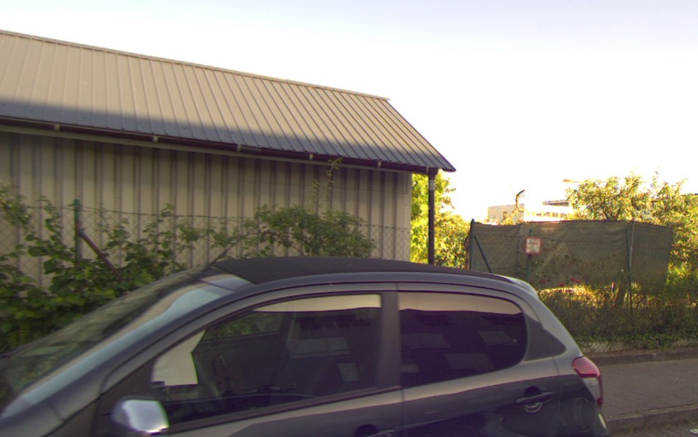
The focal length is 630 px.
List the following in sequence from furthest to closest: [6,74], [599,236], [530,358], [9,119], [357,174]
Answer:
[599,236]
[357,174]
[6,74]
[9,119]
[530,358]

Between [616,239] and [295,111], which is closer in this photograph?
[295,111]

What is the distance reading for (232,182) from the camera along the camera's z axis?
701 cm

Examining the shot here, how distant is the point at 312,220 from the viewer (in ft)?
20.8

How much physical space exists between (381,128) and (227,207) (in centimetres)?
213

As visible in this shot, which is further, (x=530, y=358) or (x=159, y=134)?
(x=159, y=134)

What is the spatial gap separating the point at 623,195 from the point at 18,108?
383 inches

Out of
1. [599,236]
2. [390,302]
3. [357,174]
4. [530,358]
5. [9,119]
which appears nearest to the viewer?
[390,302]

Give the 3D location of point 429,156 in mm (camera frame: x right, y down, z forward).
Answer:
(959, -699, 7449)

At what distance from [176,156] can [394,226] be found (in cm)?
251

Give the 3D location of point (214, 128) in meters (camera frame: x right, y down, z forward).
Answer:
(-1.31, -0.85, 6.68)

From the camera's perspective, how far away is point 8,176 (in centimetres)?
634

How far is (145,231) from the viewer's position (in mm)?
6094

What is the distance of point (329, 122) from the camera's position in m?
7.69

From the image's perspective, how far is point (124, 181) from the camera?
6.64 meters

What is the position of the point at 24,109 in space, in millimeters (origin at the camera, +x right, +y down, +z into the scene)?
(-2735, -875, 6026)

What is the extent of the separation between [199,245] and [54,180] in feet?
4.53

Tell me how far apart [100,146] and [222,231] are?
4.70 feet

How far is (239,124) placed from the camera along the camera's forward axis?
689 cm

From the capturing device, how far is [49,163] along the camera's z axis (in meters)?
6.44

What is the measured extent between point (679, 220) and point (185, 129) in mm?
8338

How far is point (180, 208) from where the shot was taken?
681 centimetres

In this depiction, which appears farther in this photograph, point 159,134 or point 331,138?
point 331,138
